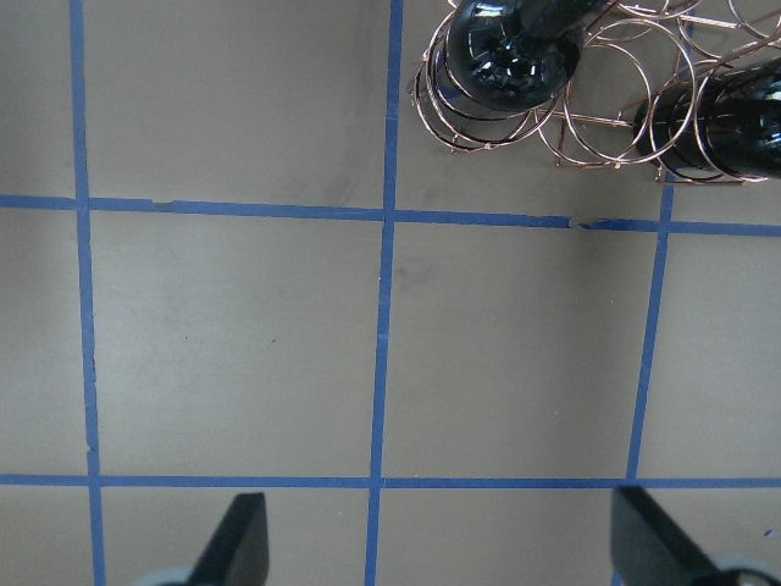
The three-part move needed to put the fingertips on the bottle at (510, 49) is 4.4 cm to the right, 16.6 cm up and 12.8 cm forward.
